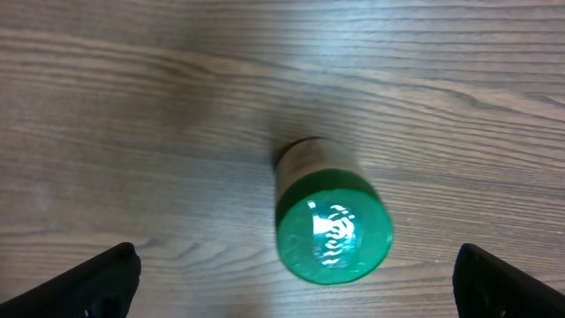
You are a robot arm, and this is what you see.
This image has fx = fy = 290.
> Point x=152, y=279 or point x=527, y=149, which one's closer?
Point x=527, y=149
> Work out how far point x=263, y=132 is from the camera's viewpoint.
0.221 m
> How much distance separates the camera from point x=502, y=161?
0.234 m
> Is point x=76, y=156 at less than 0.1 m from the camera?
No
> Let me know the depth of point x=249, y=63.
0.202 m
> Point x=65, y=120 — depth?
0.214 m
